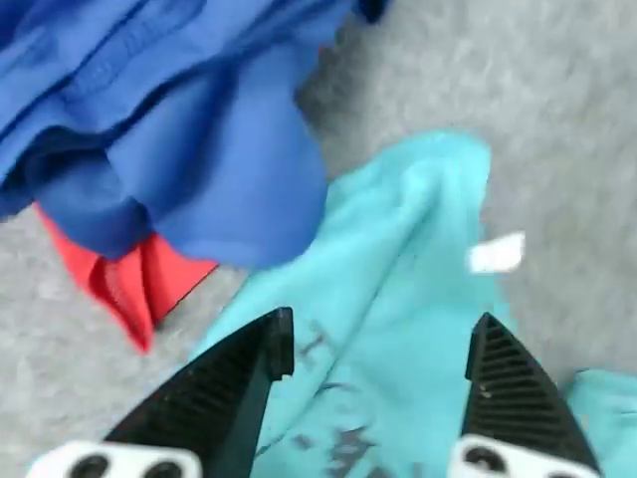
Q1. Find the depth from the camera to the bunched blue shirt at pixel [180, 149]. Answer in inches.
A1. 5.5 inches

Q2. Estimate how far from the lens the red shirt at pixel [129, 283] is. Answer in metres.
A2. 0.186 metres

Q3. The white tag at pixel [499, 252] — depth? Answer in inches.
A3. 7.8 inches

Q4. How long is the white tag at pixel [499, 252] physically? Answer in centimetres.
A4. 2.6 centimetres

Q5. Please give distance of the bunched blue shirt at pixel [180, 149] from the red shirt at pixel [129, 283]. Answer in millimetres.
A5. 73 millimetres

